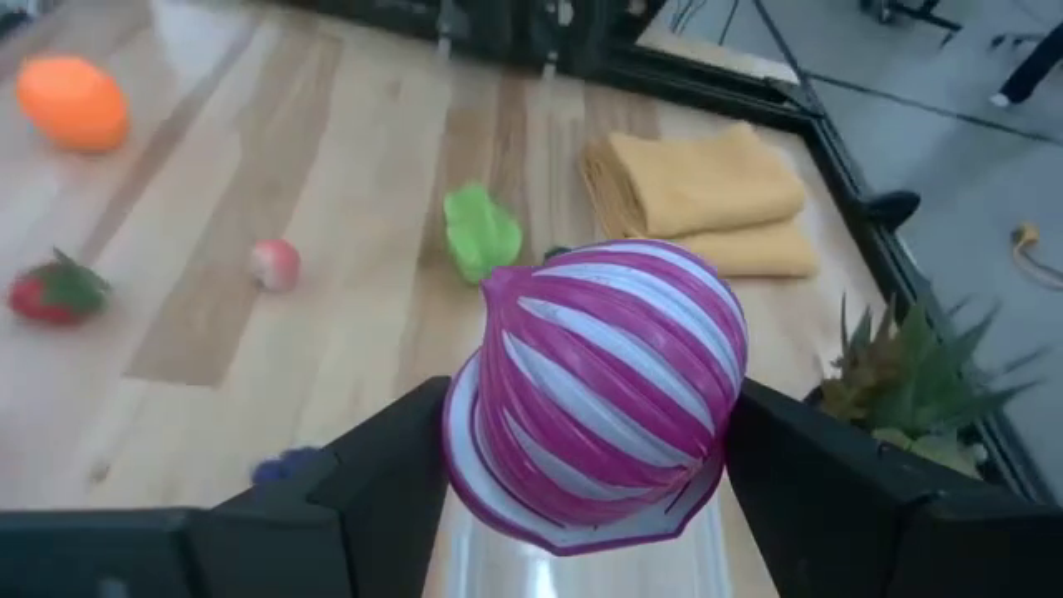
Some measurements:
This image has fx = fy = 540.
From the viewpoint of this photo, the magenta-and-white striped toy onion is 7.7 cm away.
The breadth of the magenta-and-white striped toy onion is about 4.6 cm.
